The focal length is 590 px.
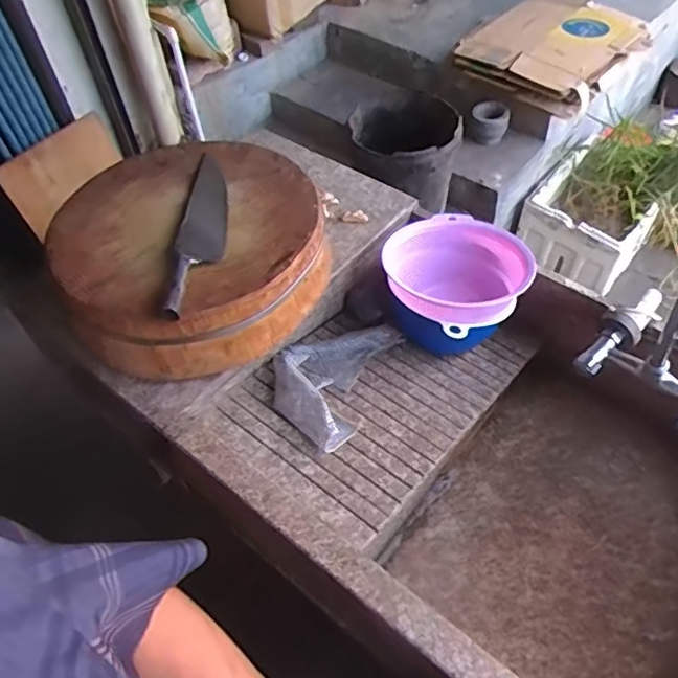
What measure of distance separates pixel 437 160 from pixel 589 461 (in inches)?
35.11

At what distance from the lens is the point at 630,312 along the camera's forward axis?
0.836m

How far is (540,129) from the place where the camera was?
5.879ft

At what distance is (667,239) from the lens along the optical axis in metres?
1.877

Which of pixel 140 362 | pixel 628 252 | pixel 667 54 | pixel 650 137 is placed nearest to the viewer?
pixel 140 362

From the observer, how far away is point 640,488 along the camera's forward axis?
915 millimetres

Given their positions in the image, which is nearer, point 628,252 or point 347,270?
point 347,270

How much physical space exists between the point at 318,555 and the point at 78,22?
1.281 metres

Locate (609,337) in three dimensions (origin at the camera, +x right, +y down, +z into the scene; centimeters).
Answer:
(38.2, -0.2, 82.6)

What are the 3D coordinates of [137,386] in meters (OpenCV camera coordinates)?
(-0.282, 0.067, 0.820)

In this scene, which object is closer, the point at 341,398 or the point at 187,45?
the point at 341,398

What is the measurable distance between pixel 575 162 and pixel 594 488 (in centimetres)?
140.0

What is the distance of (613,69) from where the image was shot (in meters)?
1.719

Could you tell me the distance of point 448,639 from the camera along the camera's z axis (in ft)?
1.979

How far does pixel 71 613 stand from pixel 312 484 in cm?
50.0

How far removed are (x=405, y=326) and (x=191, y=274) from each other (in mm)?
361

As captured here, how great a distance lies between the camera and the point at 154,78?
178.2cm

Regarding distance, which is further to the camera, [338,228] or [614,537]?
[338,228]

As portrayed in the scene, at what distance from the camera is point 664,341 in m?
0.735

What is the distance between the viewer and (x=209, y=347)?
771 millimetres

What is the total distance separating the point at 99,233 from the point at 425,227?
512 millimetres

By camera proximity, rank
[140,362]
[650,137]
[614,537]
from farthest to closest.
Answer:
1. [650,137]
2. [614,537]
3. [140,362]

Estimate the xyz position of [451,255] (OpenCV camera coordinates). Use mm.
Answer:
(194, -143, 1010)
